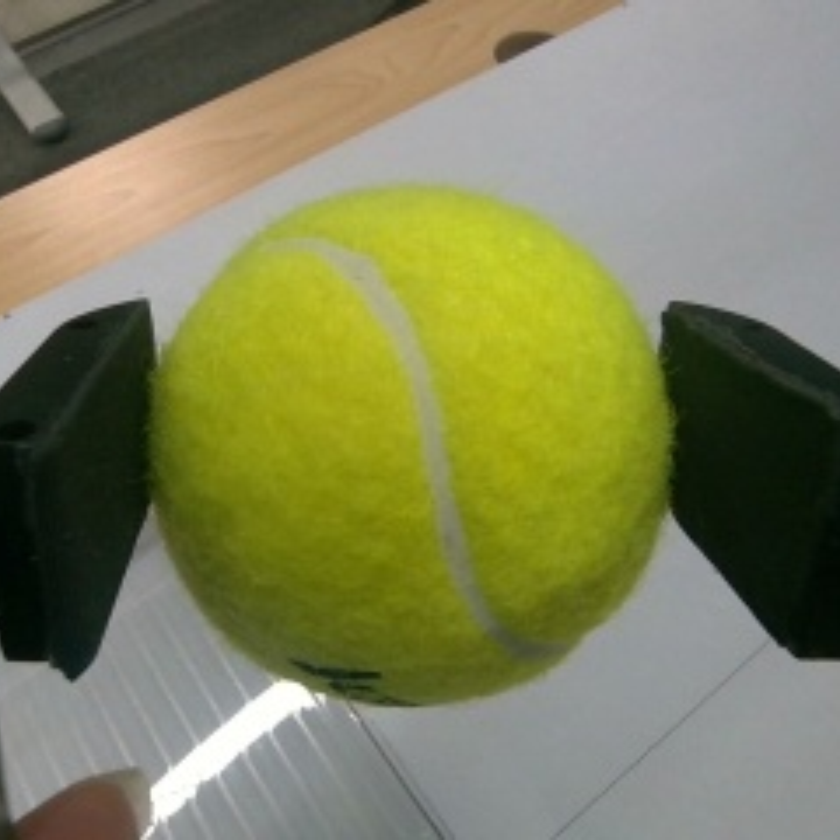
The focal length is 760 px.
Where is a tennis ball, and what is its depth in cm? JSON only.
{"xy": [411, 418], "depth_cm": 6.4}
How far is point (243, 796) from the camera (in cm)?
23.5
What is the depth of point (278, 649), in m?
0.075
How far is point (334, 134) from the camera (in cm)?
43.9
